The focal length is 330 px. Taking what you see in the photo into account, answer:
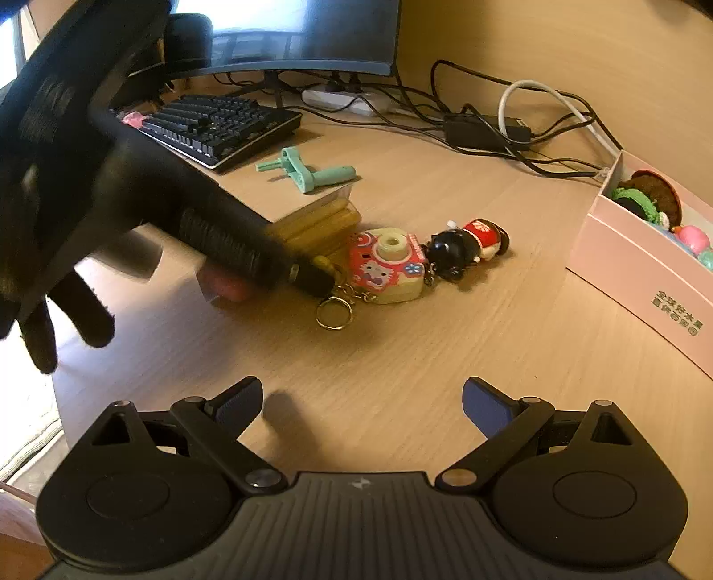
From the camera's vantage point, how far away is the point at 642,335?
0.169 metres

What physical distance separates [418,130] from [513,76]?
15.4 cm

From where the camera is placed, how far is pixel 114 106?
1.769ft

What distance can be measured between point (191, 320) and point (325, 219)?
105 millimetres

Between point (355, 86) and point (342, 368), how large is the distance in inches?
18.67

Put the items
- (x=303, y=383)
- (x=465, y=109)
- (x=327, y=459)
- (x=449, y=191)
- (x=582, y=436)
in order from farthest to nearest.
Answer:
(x=465, y=109)
(x=449, y=191)
(x=303, y=383)
(x=327, y=459)
(x=582, y=436)

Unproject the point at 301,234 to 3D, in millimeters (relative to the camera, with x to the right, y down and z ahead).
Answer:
(-33, -37, 184)

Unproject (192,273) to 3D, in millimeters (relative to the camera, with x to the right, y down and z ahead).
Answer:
(-121, -20, 220)

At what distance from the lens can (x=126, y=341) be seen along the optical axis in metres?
0.179

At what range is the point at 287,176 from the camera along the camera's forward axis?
12.35 inches

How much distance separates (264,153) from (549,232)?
0.322 meters

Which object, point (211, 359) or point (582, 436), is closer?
point (582, 436)

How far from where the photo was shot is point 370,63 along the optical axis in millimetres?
307

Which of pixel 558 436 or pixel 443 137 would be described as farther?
pixel 443 137

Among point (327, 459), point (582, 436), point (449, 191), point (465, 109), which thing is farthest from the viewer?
point (465, 109)

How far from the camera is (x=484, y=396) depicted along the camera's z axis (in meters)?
0.107

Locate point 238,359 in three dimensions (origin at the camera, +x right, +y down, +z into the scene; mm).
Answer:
(-66, 32, 172)

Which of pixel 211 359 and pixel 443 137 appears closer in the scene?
pixel 211 359

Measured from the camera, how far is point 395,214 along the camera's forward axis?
0.259m

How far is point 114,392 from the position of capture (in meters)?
0.154

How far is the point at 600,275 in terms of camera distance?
0.194 metres

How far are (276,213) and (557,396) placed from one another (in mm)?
245

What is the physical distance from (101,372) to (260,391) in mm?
135
